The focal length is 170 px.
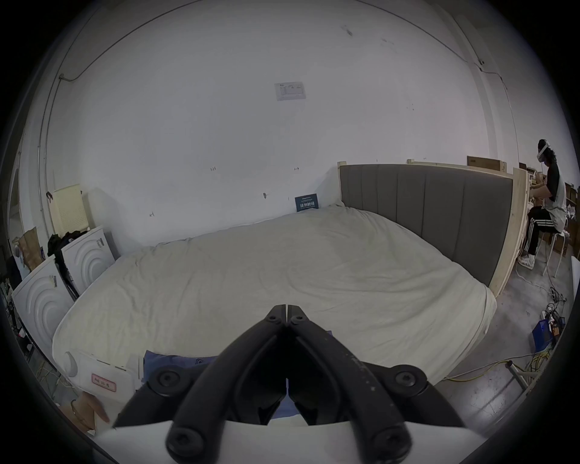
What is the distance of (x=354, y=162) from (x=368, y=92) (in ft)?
2.323

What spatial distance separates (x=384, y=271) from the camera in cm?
46.5

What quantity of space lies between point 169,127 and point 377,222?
1.547 m

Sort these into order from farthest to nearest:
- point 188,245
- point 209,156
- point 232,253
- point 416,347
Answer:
point 209,156 > point 188,245 > point 232,253 > point 416,347

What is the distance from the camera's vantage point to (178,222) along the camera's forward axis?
118.7cm

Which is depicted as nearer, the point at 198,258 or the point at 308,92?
the point at 198,258

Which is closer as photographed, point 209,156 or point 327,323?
point 327,323

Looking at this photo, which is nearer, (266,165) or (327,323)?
(327,323)

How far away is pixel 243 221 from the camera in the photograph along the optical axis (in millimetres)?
1285

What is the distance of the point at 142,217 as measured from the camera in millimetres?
1107

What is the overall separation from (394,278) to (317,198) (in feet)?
3.257

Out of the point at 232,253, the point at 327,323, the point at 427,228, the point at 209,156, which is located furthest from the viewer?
the point at 209,156

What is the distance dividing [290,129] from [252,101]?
36.0cm

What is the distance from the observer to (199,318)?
0.412 metres

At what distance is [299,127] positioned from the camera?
1128 millimetres

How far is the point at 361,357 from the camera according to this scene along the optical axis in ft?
0.849

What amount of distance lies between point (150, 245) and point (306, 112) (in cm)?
170.5

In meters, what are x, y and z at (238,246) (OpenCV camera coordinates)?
(-0.267, 0.070, 0.857)

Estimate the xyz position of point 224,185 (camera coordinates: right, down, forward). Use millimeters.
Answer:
(-483, -348, 1175)

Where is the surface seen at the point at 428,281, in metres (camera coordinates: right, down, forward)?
(0.385, 0.137, 0.362)

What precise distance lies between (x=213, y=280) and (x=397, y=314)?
59.9 cm

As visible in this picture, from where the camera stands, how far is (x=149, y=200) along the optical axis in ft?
3.547

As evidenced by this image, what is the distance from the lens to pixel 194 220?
1209 millimetres
